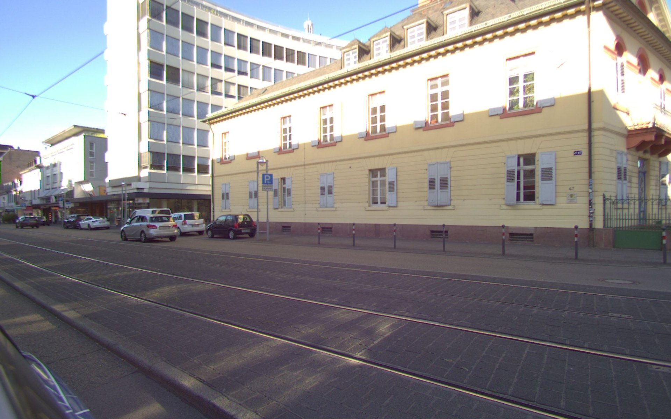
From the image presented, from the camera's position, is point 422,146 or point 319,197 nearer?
point 422,146

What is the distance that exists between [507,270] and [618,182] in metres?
8.53

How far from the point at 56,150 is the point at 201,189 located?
3704 cm

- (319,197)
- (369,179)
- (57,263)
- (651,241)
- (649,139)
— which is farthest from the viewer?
(319,197)

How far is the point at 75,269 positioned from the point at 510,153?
1579 centimetres

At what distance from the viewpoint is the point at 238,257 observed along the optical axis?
11523mm

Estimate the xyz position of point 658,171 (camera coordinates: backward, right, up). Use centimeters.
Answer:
(-1611, 1516, 165)

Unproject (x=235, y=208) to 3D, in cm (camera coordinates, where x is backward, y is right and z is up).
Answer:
(-2680, -726, -4)

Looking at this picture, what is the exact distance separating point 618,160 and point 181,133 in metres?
39.3

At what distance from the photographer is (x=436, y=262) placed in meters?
10.4

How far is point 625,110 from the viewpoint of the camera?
45.1 ft

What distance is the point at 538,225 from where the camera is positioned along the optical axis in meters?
13.9

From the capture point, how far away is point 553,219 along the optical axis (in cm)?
1364

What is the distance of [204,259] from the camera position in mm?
10871

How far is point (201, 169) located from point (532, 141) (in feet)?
137

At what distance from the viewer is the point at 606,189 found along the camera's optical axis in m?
12.7

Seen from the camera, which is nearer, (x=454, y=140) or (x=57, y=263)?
(x=57, y=263)

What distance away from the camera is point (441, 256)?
1194 centimetres

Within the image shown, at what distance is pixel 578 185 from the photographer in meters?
13.1

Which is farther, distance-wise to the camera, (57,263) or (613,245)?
(613,245)

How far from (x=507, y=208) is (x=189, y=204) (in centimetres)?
4202

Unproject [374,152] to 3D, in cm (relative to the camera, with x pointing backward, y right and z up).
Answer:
(-1873, 240, 292)

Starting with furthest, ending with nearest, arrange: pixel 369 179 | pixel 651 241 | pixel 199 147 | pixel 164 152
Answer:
pixel 199 147 → pixel 164 152 → pixel 369 179 → pixel 651 241
